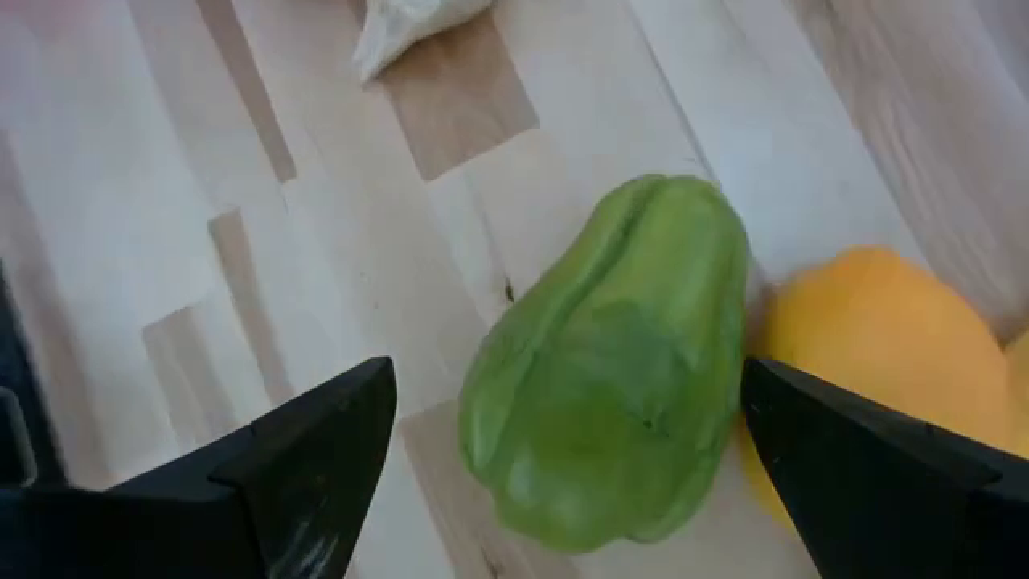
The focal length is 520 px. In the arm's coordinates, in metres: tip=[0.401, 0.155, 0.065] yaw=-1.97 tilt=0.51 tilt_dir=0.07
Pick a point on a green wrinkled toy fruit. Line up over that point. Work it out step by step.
Green wrinkled toy fruit: pixel (598, 394)
Where the gripper would land: (578, 377)
Error right in the picture ≈ 0.004 m
Error up in the picture ≈ -0.005 m
Picture right, in the arm's axes = (cos(yaw), sin(yaw)) = (cos(-1.97), sin(-1.97)) = (-0.389, -0.921)
Picture up, in the arm's axes = (-sin(yaw), cos(yaw)) = (0.921, -0.389)
Move = error right × picture right + error up × picture up = 0.004 × (-0.389, -0.921) + (-0.005) × (0.921, -0.389) = (-0.006, -0.002) m
New position = tip + move = (0.401, 0.155) + (-0.006, -0.002) = (0.395, 0.153) m
Distance to move = √((-0.006)² + (-0.002)²) = 0.006 m
Lined up before the move (within 0.02 m)? 0.006 < 0.02, so yes
